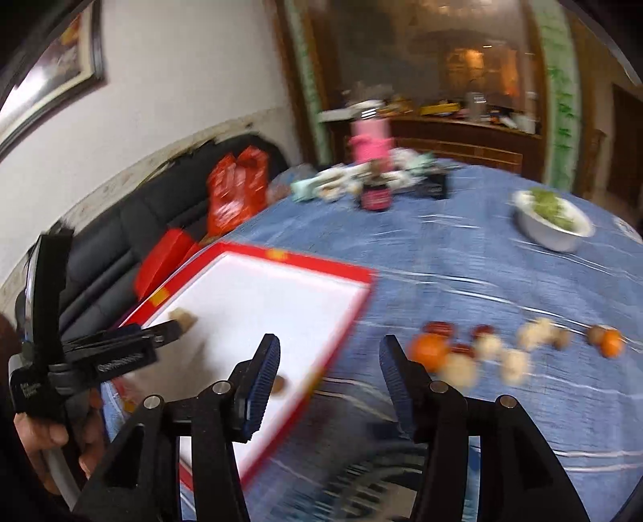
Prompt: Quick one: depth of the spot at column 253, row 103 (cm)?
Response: The depth is 136.3 cm.

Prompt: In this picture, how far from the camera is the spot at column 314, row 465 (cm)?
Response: Maybe 13.8 cm.

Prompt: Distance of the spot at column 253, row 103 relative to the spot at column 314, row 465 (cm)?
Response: Just about 188.5 cm.

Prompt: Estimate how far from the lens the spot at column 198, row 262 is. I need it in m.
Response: Approximately 0.343 m.

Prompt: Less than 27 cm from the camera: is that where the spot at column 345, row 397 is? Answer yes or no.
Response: yes

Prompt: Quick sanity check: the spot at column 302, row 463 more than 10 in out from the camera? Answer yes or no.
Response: no

